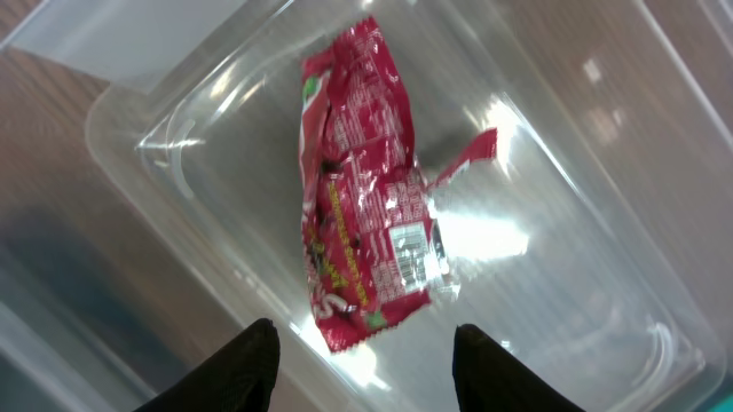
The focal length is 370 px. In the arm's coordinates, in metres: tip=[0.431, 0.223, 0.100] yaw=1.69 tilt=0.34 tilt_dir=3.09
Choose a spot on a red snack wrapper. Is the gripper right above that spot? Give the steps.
Red snack wrapper: pixel (372, 246)
Going straight down, the gripper lands at: (355, 262)
Offset right in the image ≈ 0.008 m
Offset up in the image ≈ 0.006 m
Image right, in the arm's axes = (cos(yaw), sin(yaw)) = (cos(1.69), sin(1.69)) = (-0.119, 0.993)
Image up, in the arm's axes = (-sin(yaw), cos(yaw)) = (-0.993, -0.119)
Move = offset right · image right + offset up · image up = 0.008 · (-0.119, 0.993) + 0.006 · (-0.993, -0.119) = (-0.007, 0.007) m
New position = tip + move = (0.431, 0.223) + (-0.007, 0.007) = (0.424, 0.230) m
Length of the move = √((-0.007)² + 0.007²) = 0.010 m
Lined up (within 0.02 m)? 0.010 < 0.02, so yes
